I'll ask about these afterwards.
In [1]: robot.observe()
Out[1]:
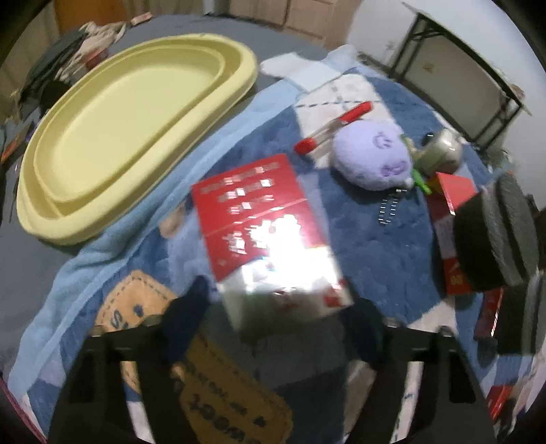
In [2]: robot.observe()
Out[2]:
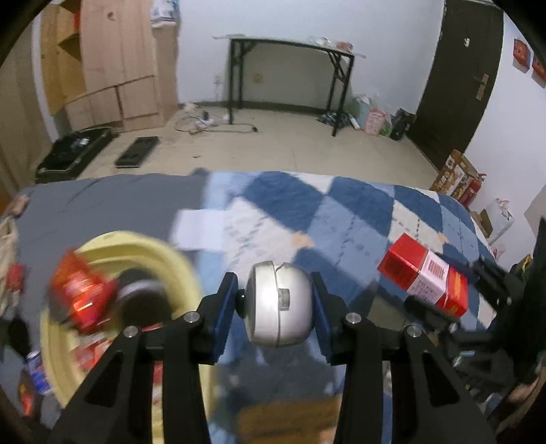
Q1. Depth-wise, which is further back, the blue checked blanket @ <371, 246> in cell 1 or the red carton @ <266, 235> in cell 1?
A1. the blue checked blanket

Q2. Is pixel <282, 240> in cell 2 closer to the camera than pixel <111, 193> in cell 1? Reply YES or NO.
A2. NO

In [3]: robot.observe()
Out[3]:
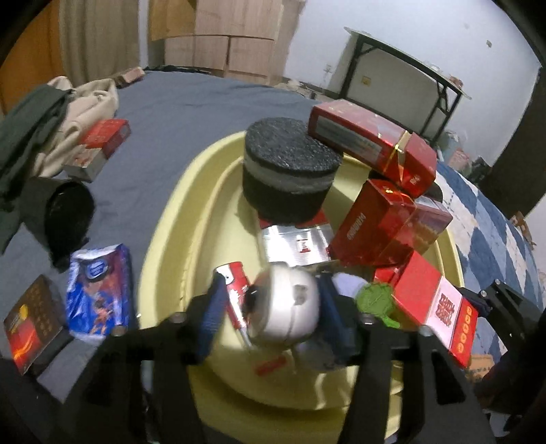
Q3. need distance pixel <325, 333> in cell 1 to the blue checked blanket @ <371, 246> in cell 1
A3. 55 mm

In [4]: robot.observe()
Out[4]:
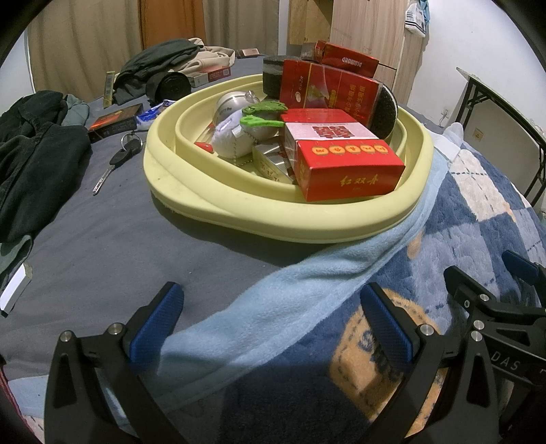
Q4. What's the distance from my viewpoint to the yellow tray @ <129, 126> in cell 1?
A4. 144 mm

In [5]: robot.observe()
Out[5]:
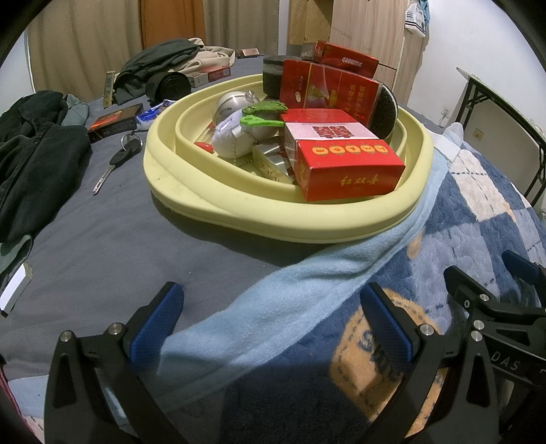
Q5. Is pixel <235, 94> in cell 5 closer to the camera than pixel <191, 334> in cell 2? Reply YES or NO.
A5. NO

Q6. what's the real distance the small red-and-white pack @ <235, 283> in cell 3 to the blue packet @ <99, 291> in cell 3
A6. 101 mm

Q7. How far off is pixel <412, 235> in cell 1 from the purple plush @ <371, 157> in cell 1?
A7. 58 mm

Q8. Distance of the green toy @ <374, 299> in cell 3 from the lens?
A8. 105 mm

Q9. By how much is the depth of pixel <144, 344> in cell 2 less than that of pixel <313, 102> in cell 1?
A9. 92 mm

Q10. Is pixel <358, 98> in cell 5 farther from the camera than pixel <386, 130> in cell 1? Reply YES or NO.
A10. YES

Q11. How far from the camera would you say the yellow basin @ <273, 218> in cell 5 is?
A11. 92 mm

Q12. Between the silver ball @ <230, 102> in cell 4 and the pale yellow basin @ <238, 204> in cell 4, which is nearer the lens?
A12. the pale yellow basin

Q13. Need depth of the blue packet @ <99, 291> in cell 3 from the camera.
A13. 105 mm

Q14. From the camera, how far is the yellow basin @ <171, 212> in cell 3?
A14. 127 mm

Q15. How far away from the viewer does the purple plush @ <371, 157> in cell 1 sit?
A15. 105 mm

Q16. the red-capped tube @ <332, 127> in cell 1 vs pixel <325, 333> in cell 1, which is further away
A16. the red-capped tube @ <332, 127> in cell 1

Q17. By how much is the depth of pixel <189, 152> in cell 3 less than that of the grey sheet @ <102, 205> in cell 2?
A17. 90 mm

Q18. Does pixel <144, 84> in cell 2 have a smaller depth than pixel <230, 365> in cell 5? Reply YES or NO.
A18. NO

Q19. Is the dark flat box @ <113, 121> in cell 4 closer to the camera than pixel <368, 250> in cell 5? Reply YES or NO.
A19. NO

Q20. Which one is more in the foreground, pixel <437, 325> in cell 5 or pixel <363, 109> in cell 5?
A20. pixel <437, 325> in cell 5

